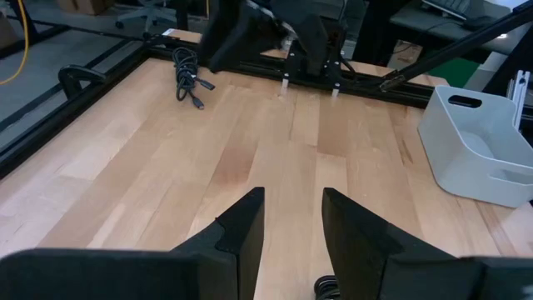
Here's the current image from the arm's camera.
Input: Does aligning the hand with the white bin at (469, 155) involve moving right? (Y/N)
Output: Y
Input: Estimate how much forward motion is left before the fingertips come level with the white bin at (469, 155). Give it in centimeters.
Output: 23.1 centimeters from the fingertips.
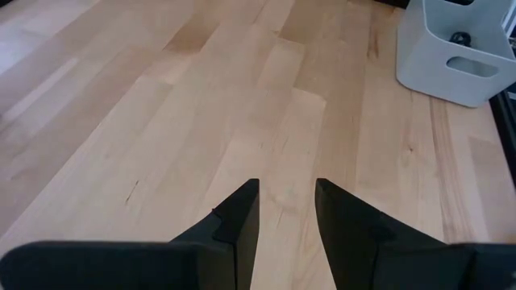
Input: Does aligning the hand with the white bin at (461, 73) involve moving right? (Y/N)
Output: Y
Input: Estimate how much forward motion is left before the fingertips come level with the white bin at (461, 73). Give it in centimeters.
Output: 24.2 centimeters from the fingertips.
